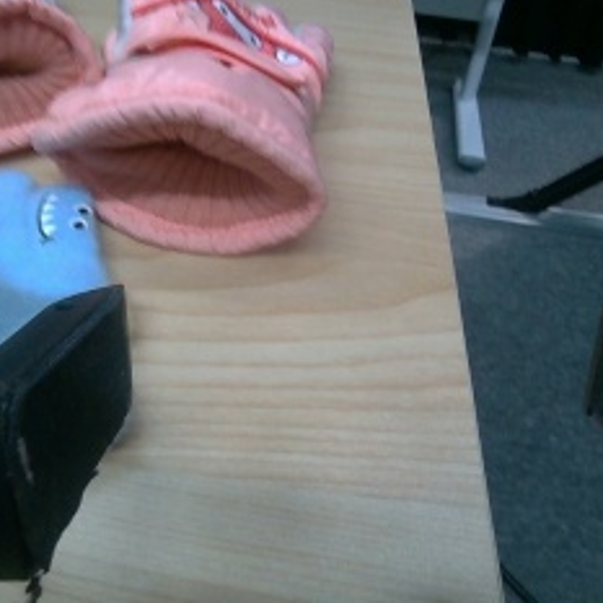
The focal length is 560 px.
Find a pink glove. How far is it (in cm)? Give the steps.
Pixel: (182, 138)
Opposite edges: (107, 78), (320, 174)
Size in the image = sqrt((320 - 107)^2 + (174 - 78)^2) = 234 px
Physical size ≈ 7.1 cm
Distance from the camera = focal length * physical size / size in the image = 560 * 7.1 / 234 = 17.0 cm
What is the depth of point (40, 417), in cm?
6.7
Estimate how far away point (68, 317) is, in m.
0.083
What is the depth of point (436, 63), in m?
1.944
